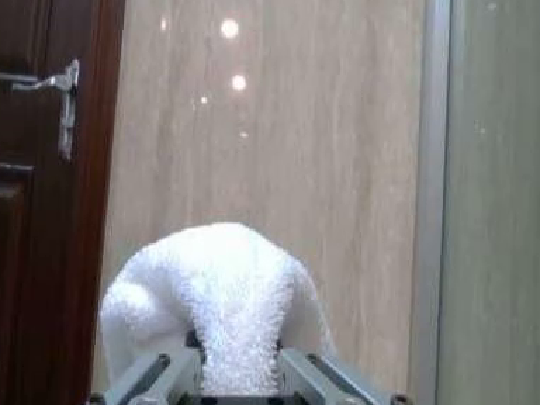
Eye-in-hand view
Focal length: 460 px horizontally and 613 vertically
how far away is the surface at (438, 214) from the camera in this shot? 714 mm
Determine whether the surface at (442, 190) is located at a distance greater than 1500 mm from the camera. no
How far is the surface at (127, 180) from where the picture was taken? 742 mm
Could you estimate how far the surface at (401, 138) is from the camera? 767 mm
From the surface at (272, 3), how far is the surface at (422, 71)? 260 mm
